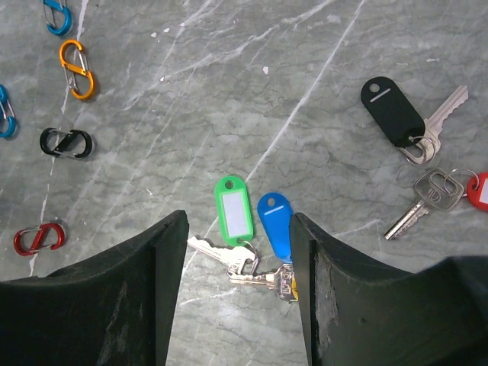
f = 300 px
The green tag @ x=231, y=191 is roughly 1 inch across.
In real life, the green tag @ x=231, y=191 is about 2 inches long.
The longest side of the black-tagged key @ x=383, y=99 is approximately 2 inches.
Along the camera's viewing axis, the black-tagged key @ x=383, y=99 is 7 inches out.
